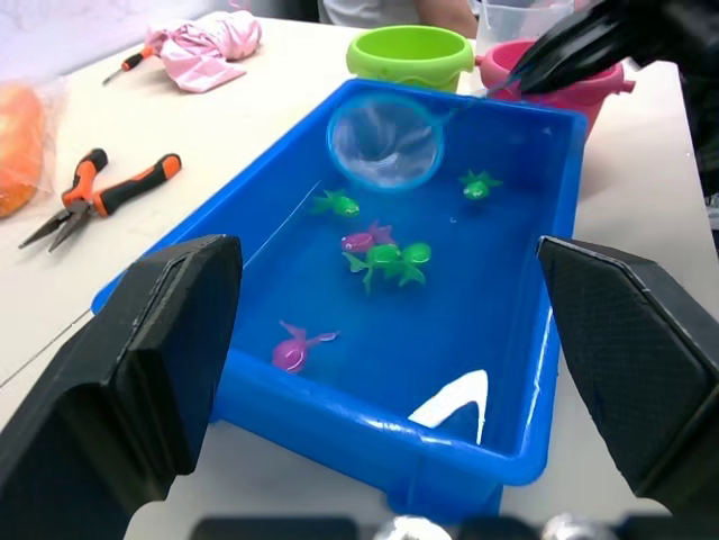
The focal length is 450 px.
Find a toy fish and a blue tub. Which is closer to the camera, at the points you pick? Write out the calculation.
Toy fish: pixel (357, 242), depth ~ 31.0 cm
Blue tub: pixel (365, 441), depth ~ 16.0 cm
Depths: 16.0 < 31.0
Closer: blue tub
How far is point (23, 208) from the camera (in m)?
0.400
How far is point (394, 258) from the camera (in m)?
0.292
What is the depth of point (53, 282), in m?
0.325
